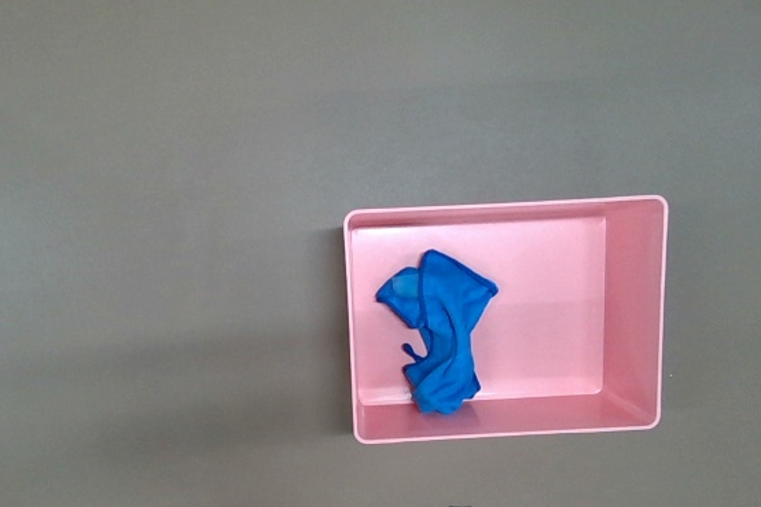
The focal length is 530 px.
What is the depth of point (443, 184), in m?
0.615
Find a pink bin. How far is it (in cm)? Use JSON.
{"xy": [568, 337], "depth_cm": 63.7}
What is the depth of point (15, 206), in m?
0.626
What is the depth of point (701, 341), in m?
0.635
